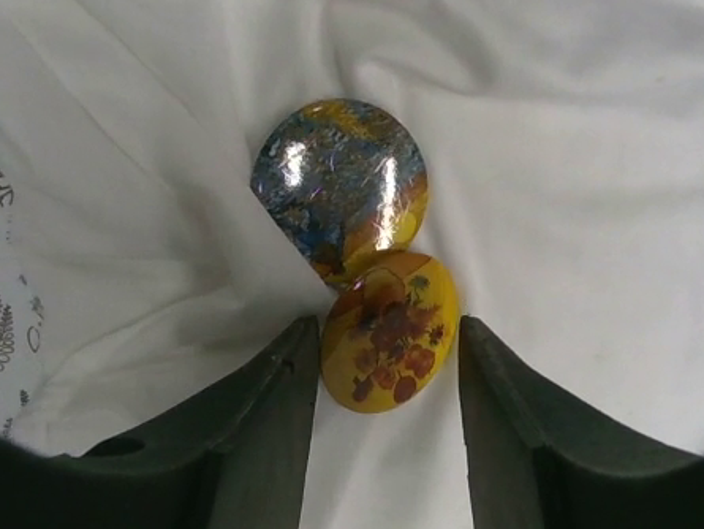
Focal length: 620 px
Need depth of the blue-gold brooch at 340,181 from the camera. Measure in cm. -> 15 cm
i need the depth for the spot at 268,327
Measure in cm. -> 16 cm
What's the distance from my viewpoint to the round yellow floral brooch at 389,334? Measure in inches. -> 6 in
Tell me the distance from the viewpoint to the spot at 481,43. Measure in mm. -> 153 mm
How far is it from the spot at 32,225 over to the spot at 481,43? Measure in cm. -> 11 cm
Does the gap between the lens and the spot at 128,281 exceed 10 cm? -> Yes
